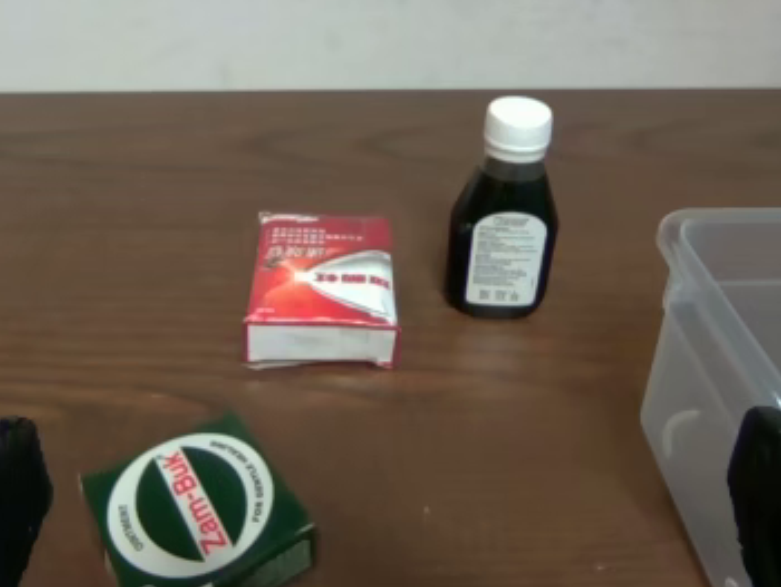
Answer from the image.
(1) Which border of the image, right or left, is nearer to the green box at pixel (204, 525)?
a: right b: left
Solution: b
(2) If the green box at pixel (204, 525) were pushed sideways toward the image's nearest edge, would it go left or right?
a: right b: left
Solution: b
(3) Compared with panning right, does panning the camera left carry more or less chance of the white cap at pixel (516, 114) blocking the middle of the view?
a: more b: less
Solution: b
